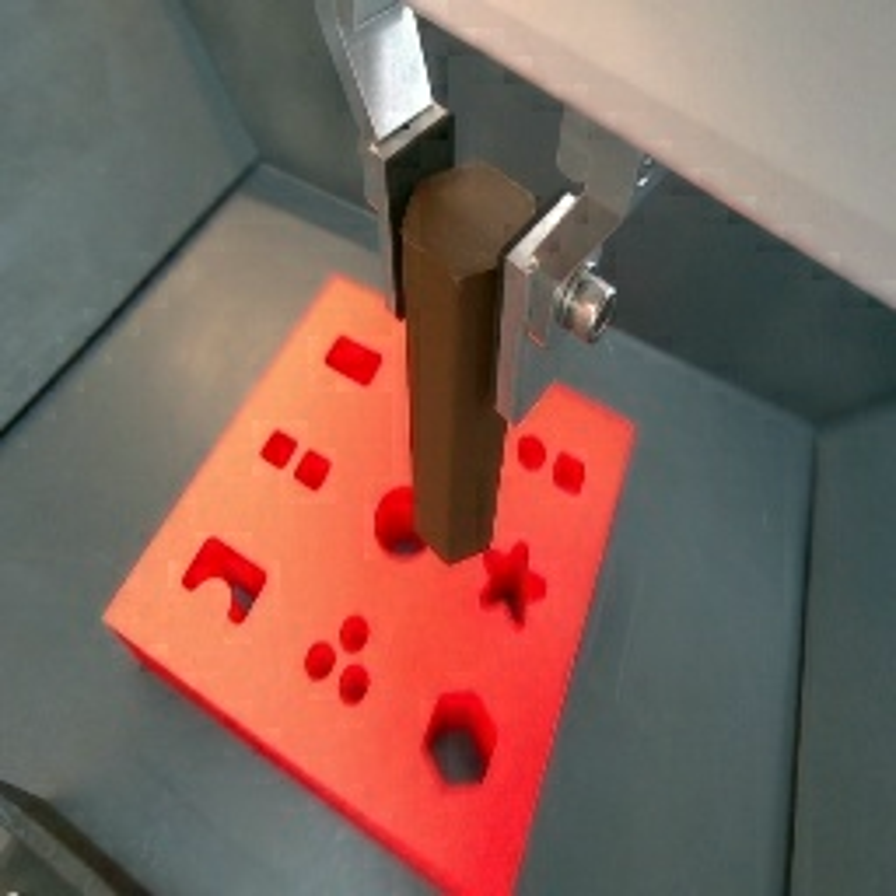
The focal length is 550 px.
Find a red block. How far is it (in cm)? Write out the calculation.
Pixel: (292, 589)
Opposite edges: (220, 445), (570, 678)
Span in pixels = sqrt((570 - 220)**2 + (678 - 445)**2) = 420 px
True span ~ 22.7 cm
Distance from the camera = focal length * true span / span in pixels = 550 * 22.7 / 420 = 29.7 cm
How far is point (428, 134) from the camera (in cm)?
12.9
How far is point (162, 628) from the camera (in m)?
0.283
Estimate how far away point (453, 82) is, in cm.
41.4
